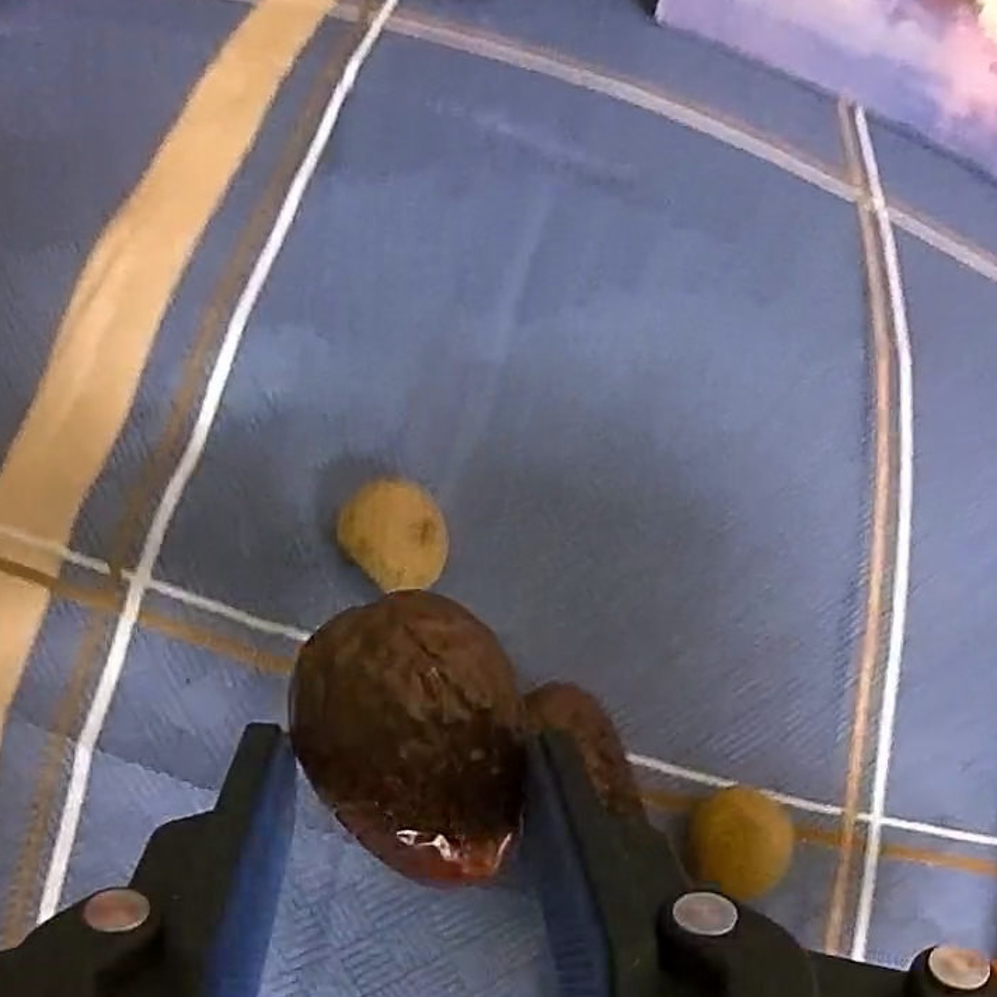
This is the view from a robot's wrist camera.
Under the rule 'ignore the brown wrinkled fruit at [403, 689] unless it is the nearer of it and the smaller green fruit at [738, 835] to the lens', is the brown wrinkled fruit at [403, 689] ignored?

No.

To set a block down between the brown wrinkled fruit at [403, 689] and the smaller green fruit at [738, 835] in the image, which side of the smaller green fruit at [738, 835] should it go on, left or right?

Left.

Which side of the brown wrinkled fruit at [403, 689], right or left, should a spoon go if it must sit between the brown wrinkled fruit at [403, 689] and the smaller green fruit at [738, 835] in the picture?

Right.

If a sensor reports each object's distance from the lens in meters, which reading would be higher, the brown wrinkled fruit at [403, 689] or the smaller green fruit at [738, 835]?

The smaller green fruit.

